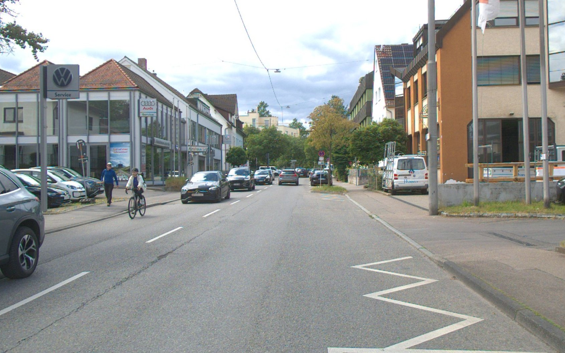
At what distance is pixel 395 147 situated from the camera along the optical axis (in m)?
35.0

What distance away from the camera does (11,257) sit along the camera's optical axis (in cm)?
744

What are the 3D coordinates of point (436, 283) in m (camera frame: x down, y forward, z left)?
(1.38, 7.32, -2.10)

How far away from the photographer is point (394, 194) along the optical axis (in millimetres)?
28113

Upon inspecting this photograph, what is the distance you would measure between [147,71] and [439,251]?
52662mm

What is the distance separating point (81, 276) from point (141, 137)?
3126cm

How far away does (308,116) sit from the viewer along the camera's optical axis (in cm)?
3529

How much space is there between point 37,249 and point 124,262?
4.35 feet

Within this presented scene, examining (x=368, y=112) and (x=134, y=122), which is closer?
(x=134, y=122)

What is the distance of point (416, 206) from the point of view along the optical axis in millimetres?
20129

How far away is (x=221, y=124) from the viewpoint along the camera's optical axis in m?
72.4

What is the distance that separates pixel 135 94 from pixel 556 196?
96.4ft

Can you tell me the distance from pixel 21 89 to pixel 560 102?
34.3m

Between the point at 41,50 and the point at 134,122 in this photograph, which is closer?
the point at 41,50

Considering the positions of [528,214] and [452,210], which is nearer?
[528,214]

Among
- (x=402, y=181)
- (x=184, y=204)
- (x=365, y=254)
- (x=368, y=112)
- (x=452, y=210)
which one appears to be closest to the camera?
(x=365, y=254)

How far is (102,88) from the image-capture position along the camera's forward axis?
37614mm

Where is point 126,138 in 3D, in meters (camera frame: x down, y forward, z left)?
(-2.49, 37.48, 10.82)

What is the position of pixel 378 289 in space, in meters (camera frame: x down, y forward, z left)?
(1.39, 6.99, -1.24)

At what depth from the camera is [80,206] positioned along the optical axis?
72.4ft

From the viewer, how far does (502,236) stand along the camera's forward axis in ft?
38.3

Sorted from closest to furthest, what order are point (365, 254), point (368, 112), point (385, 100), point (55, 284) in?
point (55, 284), point (365, 254), point (385, 100), point (368, 112)

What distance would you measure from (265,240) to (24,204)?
509cm
